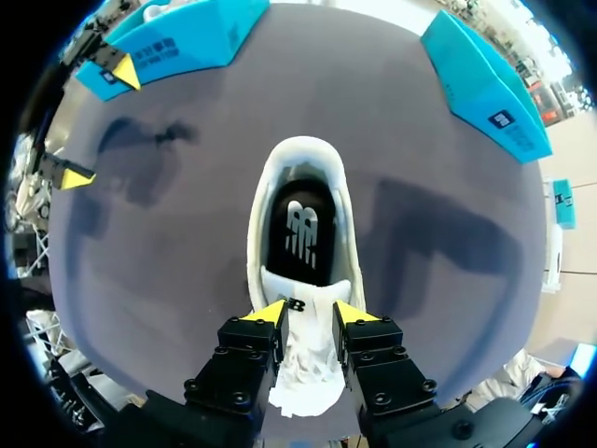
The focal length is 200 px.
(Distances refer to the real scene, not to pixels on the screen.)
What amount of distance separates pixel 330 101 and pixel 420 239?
22.4cm

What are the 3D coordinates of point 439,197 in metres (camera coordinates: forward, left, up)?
(0.242, -0.188, 0.047)

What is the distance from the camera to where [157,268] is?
0.194 m

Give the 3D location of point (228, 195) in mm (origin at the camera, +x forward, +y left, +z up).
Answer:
(209, 96, 39)

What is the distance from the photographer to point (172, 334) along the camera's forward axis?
0.626ft

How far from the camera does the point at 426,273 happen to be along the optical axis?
0.767ft

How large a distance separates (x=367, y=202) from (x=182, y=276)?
24.4 centimetres

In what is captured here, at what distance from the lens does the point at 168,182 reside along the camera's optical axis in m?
0.200

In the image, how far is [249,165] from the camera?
8.41 inches

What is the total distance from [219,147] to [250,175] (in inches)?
2.28

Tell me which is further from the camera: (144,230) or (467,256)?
(467,256)

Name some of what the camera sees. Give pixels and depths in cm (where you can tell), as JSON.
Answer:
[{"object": "black insole", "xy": [300, 234]}, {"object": "white shoe tongue", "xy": [300, 309], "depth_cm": 11.2}]

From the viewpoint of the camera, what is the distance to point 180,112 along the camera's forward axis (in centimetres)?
20.3

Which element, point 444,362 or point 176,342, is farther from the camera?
point 444,362

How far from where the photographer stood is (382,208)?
0.230m

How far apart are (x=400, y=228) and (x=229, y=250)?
208 mm

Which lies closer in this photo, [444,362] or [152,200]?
[152,200]

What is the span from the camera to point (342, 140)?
228mm
